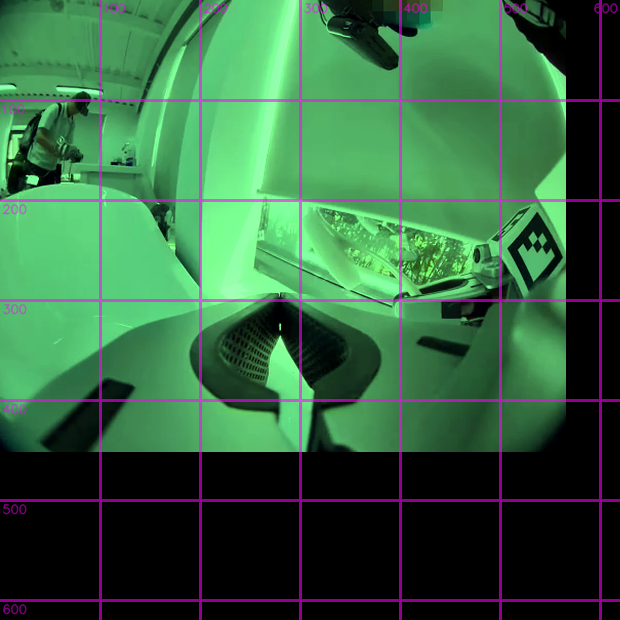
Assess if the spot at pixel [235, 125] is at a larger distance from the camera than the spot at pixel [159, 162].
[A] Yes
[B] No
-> B
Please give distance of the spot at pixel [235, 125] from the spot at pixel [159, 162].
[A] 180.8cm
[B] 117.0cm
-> A
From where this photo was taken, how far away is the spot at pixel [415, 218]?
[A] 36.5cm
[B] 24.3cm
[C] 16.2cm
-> B
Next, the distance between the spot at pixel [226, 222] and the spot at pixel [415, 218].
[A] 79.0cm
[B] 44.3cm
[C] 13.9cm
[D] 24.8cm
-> B
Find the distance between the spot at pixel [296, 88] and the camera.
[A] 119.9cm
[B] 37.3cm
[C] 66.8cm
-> B
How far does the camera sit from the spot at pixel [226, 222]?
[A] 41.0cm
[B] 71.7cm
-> A
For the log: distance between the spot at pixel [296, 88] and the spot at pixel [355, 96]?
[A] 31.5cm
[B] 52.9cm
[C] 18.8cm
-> C
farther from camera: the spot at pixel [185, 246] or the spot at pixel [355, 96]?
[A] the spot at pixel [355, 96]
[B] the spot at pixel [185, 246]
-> B
